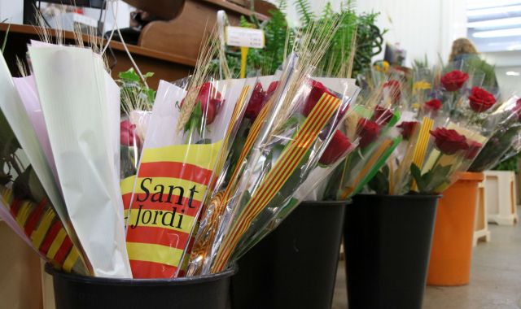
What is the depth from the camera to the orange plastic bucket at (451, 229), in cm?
185.4
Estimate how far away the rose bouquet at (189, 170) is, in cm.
64.3
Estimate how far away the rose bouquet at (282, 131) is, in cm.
69.6
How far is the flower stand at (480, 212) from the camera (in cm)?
305.1
